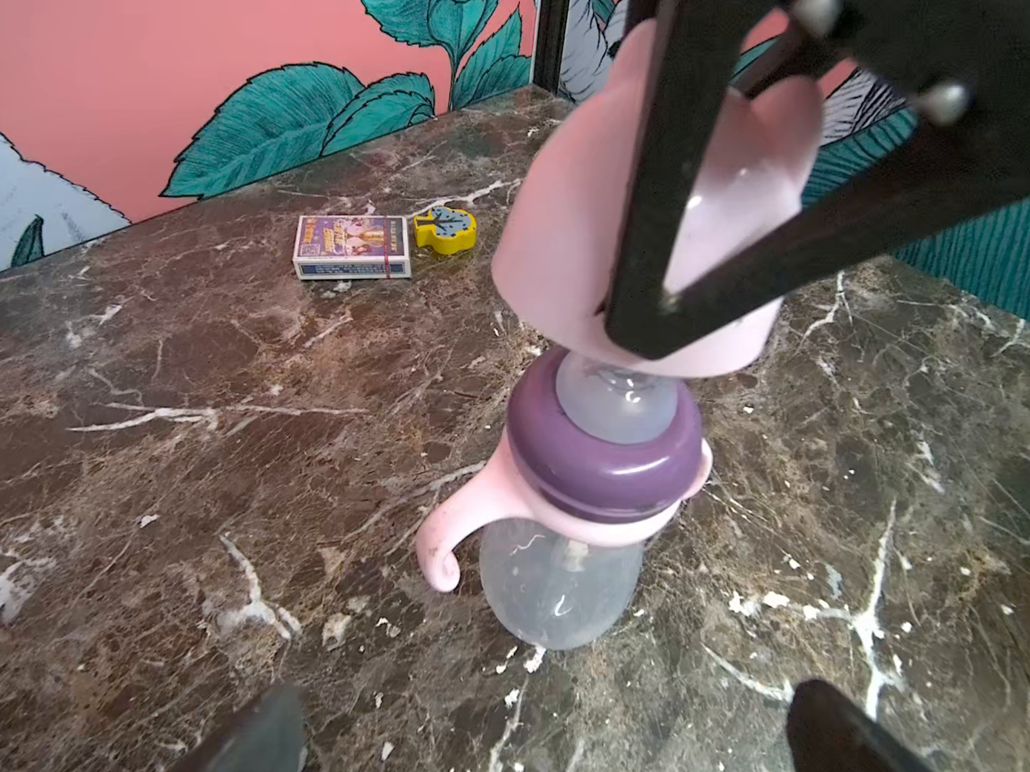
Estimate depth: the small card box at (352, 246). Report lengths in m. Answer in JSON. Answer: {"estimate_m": 0.405}
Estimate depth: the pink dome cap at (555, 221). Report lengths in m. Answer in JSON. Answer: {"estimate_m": 0.112}
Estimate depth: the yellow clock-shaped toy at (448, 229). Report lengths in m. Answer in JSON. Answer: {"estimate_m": 0.443}
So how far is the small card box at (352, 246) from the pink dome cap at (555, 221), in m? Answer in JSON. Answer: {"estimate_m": 0.343}
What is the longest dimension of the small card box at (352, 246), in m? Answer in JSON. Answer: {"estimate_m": 0.089}
